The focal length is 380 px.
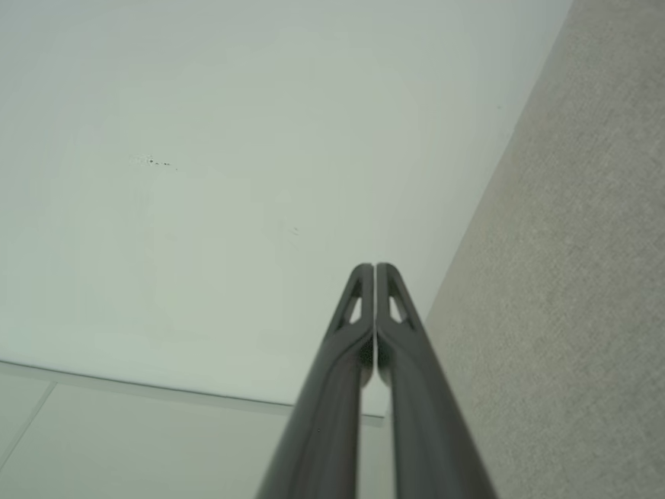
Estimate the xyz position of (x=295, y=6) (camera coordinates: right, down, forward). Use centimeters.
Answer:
(-5.1, -33.9, 52.7)

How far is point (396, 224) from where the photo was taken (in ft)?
2.296

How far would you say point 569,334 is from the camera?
0.211 meters

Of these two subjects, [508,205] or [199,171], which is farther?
[199,171]

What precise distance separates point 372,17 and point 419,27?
6.6cm

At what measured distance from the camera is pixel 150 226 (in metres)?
0.801

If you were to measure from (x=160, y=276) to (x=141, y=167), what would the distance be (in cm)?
26.4

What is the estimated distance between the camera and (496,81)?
531mm

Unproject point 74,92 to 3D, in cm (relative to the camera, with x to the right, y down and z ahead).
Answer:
(-41.7, -25.5, 64.0)

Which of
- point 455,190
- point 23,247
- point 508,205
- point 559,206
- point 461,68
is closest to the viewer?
point 559,206

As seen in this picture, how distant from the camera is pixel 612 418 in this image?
171mm

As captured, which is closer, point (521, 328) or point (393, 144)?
point (521, 328)

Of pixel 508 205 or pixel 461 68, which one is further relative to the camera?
pixel 461 68

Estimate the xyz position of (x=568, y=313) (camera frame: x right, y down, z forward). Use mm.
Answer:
(146, 39, 216)

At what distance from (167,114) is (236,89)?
135 mm

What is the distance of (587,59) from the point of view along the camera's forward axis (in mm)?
250

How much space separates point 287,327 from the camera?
91.9 centimetres

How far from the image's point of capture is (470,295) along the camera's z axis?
381 mm

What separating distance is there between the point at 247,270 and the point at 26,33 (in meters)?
0.530

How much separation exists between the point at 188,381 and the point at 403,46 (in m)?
0.996

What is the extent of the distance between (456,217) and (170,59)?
53.7cm

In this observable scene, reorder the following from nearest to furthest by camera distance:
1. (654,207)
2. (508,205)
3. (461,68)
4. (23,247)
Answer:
1. (654,207)
2. (508,205)
3. (461,68)
4. (23,247)

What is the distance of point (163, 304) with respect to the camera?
0.928 metres
